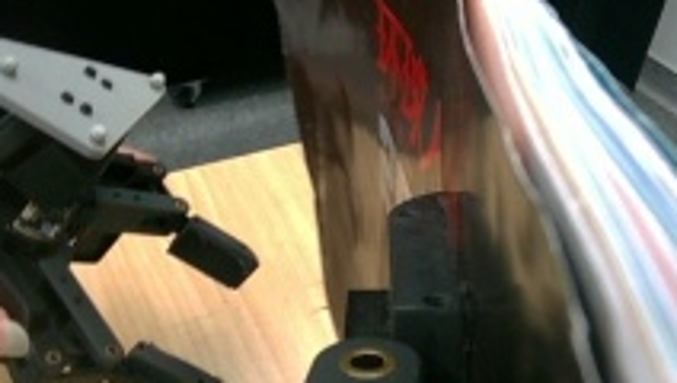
[INFO] the point at (116, 282) distance from lens (m): 0.433
[INFO] the point at (97, 4) z-depth (m): 1.358
[INFO] camera depth of the point at (23, 336) (m): 0.254
[INFO] the point at (71, 221) distance from viewpoint (m): 0.293
